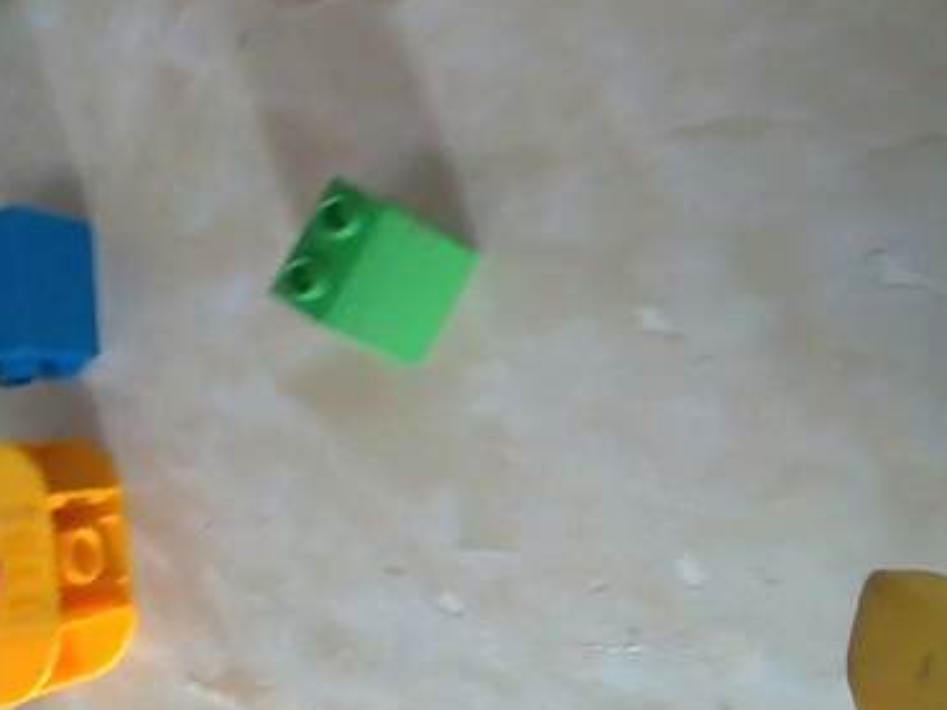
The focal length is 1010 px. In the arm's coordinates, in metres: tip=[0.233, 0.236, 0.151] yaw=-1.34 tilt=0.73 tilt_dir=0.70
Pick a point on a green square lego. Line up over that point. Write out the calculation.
Green square lego: at (373, 271)
Spot straight below the gripper: (639, 513)
Gap right in the picture ~ -0.052 m
Gap up in the picture ~ 0.053 m
Picture right, in the arm's axes = (cos(yaw), sin(yaw)) = (cos(-1.34), sin(-1.34)) = (0.229, -0.973)
Picture up, in the arm's axes = (-sin(yaw), cos(yaw)) = (0.973, 0.229)
Move = gap right * picture right + gap up * picture up = -0.052 * (0.229, -0.973) + 0.053 * (0.973, 0.229) = (0.040, 0.063) m
Goal = tip + move = (0.233, 0.236) + (0.040, 0.063) = (0.273, 0.299) m
Length of the move = sqrt(0.040**2 + 0.063**2) = 0.075 m
Lined up before the move (within 0.02 m)? 0.075 >= 0.02, so no
